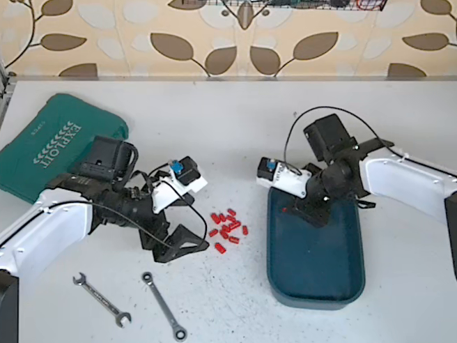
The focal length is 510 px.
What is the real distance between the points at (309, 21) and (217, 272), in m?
0.58
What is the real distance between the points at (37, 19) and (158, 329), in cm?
70.8
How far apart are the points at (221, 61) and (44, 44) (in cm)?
41.7
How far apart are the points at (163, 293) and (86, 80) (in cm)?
58.5
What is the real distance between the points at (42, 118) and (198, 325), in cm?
54.2
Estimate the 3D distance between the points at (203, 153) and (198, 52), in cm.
27.1
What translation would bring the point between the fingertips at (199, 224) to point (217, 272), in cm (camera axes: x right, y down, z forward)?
3.0, 10.3, 8.3
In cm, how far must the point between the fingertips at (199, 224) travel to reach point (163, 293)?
15.8
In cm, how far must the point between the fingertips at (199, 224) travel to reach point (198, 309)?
16.0
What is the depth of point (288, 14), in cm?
112.2
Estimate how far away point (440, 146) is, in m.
1.11
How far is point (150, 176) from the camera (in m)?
0.76
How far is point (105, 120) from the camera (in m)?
1.10
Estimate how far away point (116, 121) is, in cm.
109.1
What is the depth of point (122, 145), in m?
0.74
